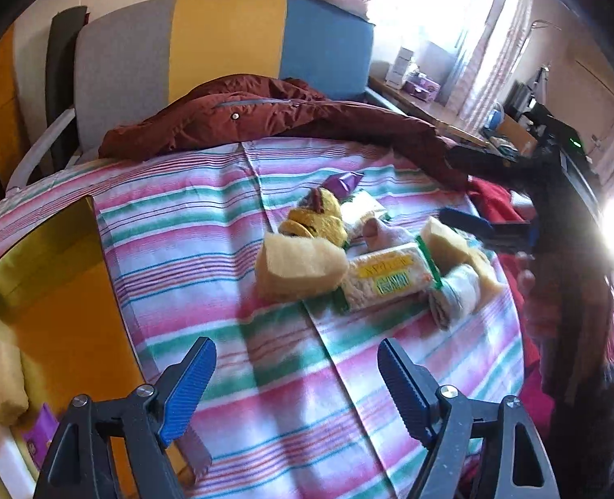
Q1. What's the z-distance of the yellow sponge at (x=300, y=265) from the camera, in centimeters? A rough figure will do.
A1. The depth of the yellow sponge at (x=300, y=265) is 17 cm.

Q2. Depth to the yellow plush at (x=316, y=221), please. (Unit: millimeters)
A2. The yellow plush at (x=316, y=221) is at a depth of 225 mm.

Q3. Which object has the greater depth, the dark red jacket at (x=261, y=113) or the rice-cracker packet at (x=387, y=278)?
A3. Measured from the camera, the farther of the dark red jacket at (x=261, y=113) and the rice-cracker packet at (x=387, y=278) is the dark red jacket.

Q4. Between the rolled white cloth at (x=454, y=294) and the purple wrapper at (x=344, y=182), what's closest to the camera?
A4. Between the rolled white cloth at (x=454, y=294) and the purple wrapper at (x=344, y=182), the lens is nearest to the rolled white cloth.

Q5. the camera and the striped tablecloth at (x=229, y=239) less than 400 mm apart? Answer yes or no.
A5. Yes.

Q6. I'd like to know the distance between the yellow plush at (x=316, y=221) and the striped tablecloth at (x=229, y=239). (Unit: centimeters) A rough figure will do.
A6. The straight-line distance between the yellow plush at (x=316, y=221) and the striped tablecloth at (x=229, y=239) is 10 cm.

